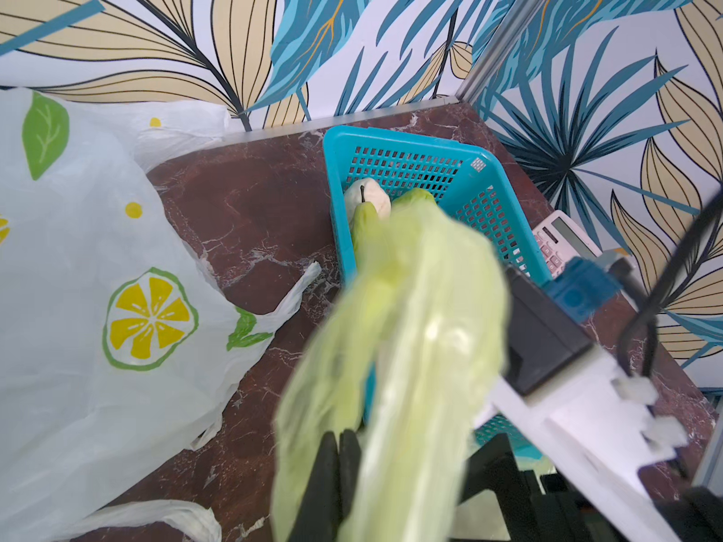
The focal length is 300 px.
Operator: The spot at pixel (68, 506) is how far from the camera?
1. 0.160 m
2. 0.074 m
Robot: 1. 0.160 m
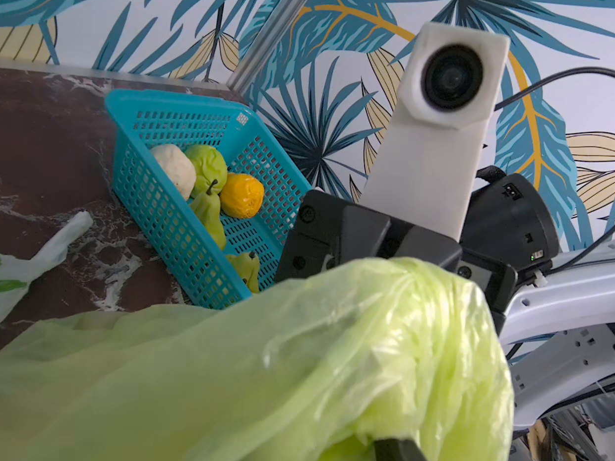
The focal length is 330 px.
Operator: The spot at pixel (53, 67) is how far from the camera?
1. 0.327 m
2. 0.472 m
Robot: 2. 0.472 m
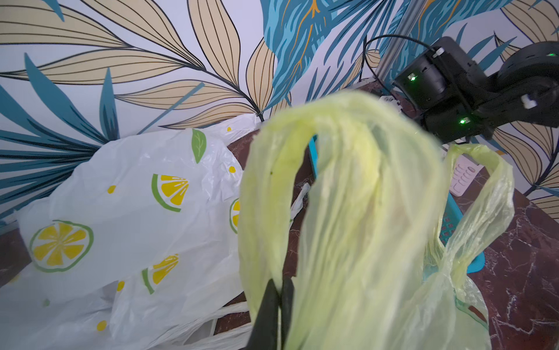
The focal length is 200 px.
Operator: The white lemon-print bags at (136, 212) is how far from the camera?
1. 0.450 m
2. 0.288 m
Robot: 2. 0.288 m
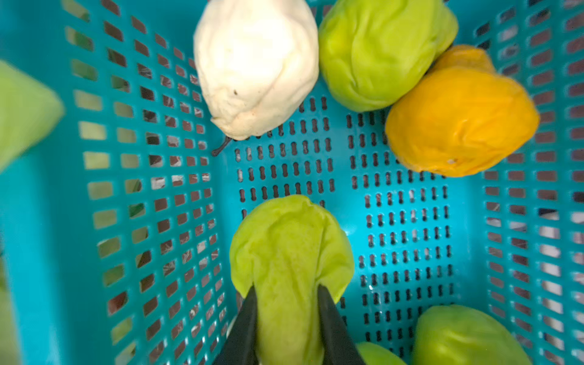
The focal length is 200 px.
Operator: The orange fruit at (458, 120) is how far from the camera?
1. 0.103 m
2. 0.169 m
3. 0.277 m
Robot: 1. 0.103 m
